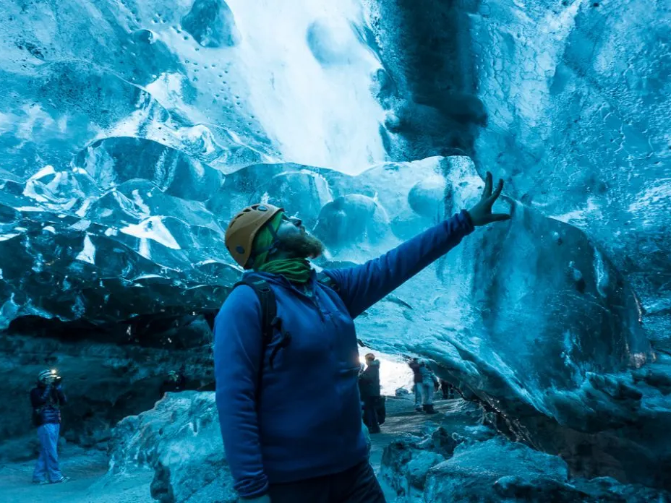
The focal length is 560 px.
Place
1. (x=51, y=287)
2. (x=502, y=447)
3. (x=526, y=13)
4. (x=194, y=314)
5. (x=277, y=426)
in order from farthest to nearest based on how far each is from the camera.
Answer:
(x=194, y=314) > (x=51, y=287) > (x=502, y=447) > (x=526, y=13) > (x=277, y=426)

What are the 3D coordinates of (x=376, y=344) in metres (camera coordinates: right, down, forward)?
(0.51, 1.17, 7.02)

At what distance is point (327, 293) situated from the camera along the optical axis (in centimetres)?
179

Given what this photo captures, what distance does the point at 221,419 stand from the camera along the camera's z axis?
4.83 feet

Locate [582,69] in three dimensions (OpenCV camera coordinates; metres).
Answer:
(1.21, -0.89, 2.74)

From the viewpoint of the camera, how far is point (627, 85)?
265 centimetres

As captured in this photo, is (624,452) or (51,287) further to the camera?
(51,287)

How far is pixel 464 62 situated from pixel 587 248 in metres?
1.48

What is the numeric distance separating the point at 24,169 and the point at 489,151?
3504 millimetres

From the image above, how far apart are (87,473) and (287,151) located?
6855mm

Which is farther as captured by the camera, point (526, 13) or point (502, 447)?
point (502, 447)

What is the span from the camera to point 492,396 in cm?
570

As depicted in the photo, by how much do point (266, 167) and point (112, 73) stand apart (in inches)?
48.9

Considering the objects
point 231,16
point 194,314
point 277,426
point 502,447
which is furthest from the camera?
point 194,314

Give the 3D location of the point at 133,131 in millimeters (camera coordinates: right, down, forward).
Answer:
(-1391, -824, 3853)

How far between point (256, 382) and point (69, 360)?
1105 centimetres

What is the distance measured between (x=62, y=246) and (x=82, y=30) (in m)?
3.76

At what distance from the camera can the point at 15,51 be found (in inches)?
128

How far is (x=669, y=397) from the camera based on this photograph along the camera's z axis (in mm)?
3606

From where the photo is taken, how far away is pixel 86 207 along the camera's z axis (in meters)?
4.80

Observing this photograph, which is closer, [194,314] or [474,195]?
[474,195]

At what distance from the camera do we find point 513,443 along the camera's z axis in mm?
3912

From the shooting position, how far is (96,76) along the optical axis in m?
3.54
